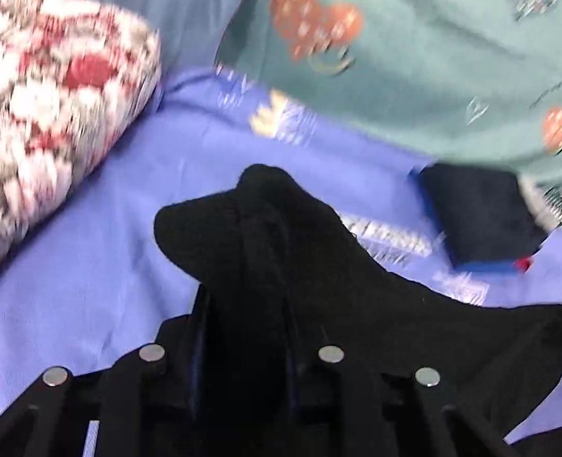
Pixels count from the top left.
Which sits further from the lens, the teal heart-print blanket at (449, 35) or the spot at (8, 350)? The teal heart-print blanket at (449, 35).
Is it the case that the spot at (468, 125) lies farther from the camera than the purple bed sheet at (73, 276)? Yes.
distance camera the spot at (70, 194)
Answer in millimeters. Around 331 millimeters.
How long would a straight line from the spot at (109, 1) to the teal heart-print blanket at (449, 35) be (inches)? Around 23.8 inches.
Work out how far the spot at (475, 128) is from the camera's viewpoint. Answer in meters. Around 0.532 meters.
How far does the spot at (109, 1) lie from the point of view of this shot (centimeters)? Around 40.5 centimeters.
